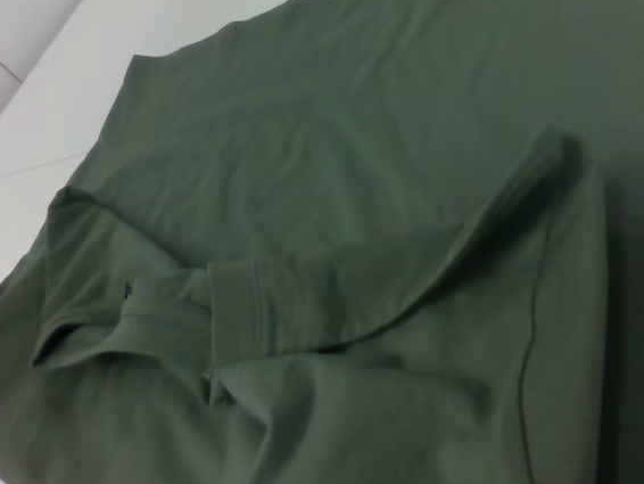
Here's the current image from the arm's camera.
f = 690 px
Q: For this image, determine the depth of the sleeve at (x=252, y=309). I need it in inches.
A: 14.5 in
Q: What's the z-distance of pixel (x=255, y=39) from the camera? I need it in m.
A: 0.596 m
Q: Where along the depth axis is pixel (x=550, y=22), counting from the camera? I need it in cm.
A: 38.3 cm
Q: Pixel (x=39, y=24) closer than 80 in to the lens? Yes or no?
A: yes
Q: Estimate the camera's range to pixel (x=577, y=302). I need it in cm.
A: 26.2 cm
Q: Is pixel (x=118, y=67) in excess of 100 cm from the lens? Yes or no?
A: no
